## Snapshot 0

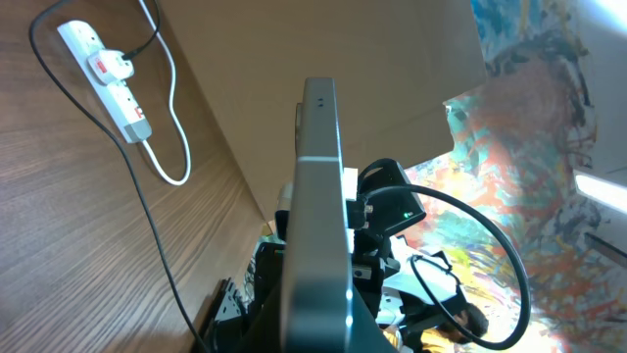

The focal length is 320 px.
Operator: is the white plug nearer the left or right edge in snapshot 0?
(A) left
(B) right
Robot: A
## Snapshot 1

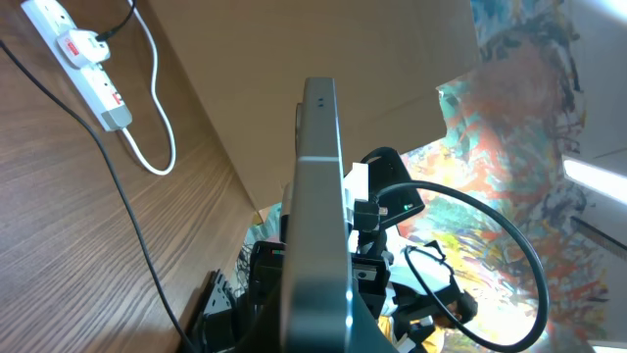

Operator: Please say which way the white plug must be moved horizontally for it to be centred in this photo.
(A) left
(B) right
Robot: B
